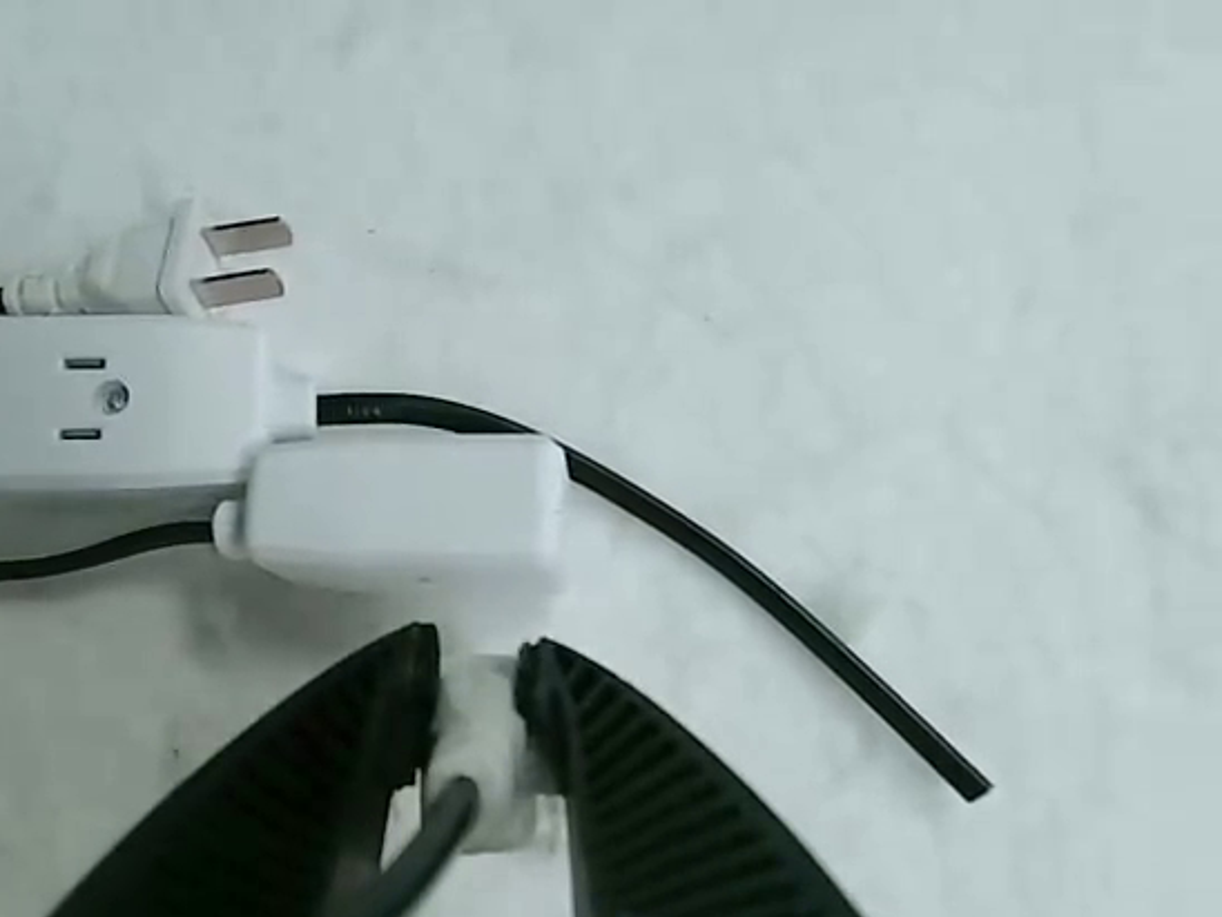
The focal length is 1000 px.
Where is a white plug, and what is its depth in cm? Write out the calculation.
Pixel: (398, 509)
Opposite edges: (219, 507), (560, 507)
Apparent span = 560 - 219 = 341 px
Actual span ~ 5.5 cm
Distance = focal length * actual span / apparent span = 1000 * 5.5 / 341 = 16.1 cm
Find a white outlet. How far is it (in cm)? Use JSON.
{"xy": [121, 404], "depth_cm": 16.3}
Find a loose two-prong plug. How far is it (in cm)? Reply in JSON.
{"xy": [161, 264], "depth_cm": 18.0}
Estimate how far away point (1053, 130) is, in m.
0.192
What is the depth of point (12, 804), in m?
0.168
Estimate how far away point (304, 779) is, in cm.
10.5
